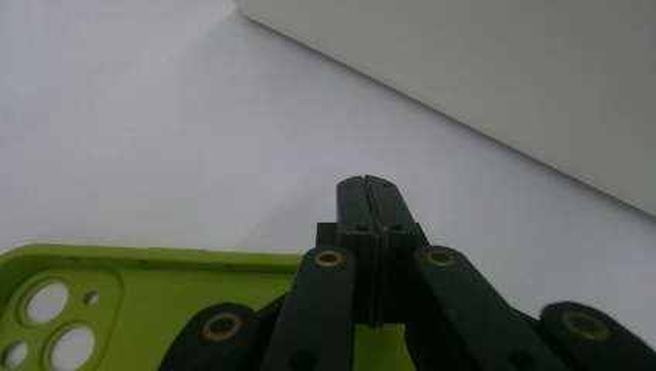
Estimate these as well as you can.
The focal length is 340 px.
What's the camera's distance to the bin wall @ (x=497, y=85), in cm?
11.6 centimetres from the camera.
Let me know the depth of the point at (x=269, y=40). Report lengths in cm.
17.0 centimetres.
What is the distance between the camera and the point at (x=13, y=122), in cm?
Estimated at 14.0 centimetres.
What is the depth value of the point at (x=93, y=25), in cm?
It's roughly 17.3 centimetres from the lens.
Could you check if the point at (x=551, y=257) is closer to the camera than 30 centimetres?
Yep.
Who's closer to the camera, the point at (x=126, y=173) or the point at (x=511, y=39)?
It's the point at (x=511, y=39).
